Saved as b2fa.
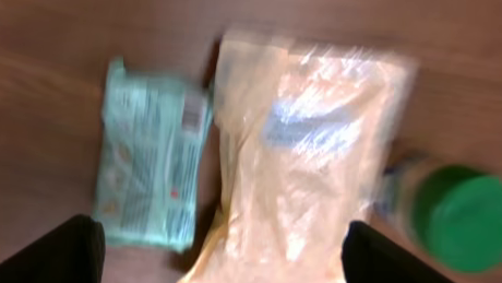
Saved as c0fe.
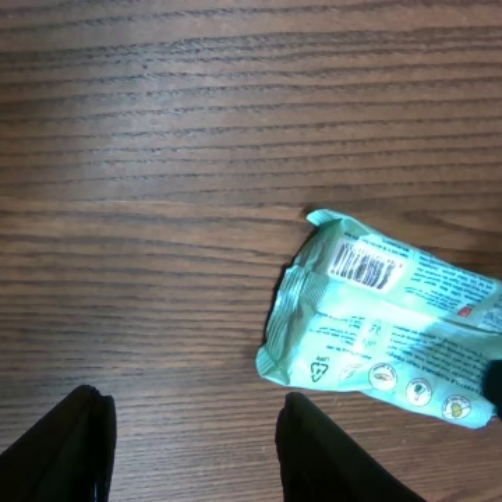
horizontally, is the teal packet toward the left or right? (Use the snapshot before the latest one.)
Left

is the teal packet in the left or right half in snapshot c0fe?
Right

